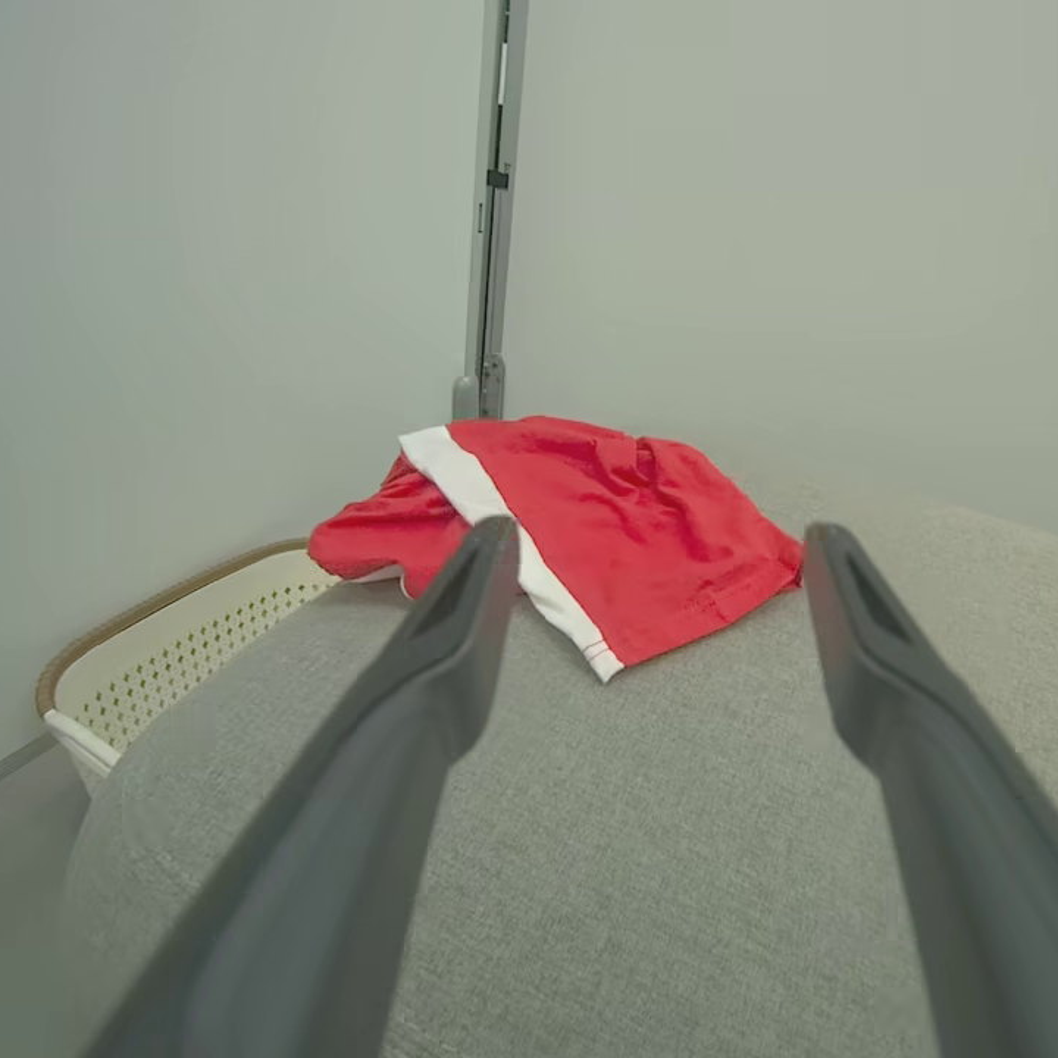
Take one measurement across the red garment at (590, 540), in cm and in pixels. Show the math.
True span ≈ 22.8 cm
Opposite edges: (394, 464), (755, 605)
Apparent span = √((755 - 394)² + (605 - 464)²) = 388 px
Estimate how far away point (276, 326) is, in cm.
66.7
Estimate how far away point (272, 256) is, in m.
0.641
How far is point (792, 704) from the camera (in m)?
0.323
